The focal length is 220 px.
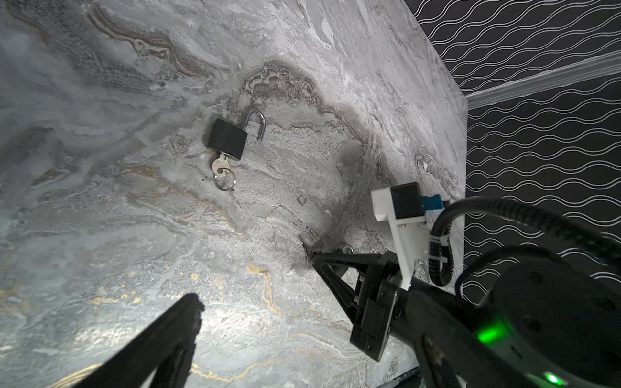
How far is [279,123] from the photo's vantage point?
258 millimetres

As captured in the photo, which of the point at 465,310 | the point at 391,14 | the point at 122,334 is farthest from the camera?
the point at 391,14

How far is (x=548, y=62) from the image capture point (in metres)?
0.601

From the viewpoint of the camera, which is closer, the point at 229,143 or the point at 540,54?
the point at 229,143

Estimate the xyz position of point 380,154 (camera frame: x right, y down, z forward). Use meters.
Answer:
(0.135, -0.046, 0.391)

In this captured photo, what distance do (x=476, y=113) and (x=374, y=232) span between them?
27.77 inches

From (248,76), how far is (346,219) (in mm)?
221

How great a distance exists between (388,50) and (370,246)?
350 mm

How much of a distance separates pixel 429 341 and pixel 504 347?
9.0cm

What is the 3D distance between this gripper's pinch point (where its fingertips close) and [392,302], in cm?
12.7

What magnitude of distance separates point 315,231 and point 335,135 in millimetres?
132

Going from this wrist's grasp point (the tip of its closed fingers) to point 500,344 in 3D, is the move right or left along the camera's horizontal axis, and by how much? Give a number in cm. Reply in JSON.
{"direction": "right", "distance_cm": 11.7}

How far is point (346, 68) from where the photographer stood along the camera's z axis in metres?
0.340

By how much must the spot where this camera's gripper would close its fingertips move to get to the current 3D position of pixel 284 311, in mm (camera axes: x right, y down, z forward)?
(-24, 90, 158)

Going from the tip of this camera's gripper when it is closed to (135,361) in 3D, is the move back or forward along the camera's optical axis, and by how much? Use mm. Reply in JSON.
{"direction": "back", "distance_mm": 33}

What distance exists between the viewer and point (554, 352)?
10.8cm

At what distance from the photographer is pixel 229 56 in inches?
8.78

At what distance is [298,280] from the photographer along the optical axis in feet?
0.872

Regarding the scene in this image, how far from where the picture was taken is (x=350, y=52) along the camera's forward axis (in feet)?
1.139

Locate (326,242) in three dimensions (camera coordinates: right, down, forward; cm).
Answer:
(2.9, 7.8, 29.8)

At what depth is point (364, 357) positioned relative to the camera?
33.9cm

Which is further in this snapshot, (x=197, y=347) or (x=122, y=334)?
(x=197, y=347)

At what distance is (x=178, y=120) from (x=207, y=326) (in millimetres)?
176

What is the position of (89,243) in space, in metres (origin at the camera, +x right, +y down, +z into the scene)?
(-0.153, 0.042, 0.153)

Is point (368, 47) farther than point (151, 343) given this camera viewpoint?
Yes

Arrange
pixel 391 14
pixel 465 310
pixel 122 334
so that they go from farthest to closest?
pixel 391 14 → pixel 465 310 → pixel 122 334

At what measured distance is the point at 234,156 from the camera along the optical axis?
0.700 feet
